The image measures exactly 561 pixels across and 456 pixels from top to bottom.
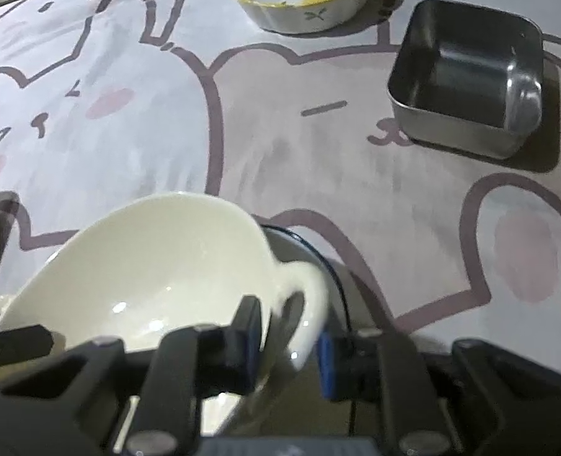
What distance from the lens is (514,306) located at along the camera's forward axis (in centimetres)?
24.2

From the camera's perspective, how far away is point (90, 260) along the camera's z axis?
222 mm

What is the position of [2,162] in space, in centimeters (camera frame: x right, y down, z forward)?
(-26.4, -5.9, 37.8)

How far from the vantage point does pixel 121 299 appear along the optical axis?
0.725 ft

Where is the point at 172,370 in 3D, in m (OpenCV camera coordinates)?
(-0.020, 0.026, 0.080)

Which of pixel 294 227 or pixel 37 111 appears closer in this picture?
pixel 294 227

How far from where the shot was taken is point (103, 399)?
0.075 meters

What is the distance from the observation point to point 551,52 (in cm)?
33.8

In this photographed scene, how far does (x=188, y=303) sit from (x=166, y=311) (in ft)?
0.047

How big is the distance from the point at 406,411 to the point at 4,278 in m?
0.341

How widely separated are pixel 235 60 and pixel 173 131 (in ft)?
0.298

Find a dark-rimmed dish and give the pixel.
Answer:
(310,250)

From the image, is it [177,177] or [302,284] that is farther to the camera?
[177,177]

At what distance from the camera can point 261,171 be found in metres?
0.321

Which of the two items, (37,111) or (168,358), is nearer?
(168,358)

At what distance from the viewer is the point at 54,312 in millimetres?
218

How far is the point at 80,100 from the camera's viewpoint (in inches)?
15.81

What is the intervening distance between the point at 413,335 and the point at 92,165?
0.277m
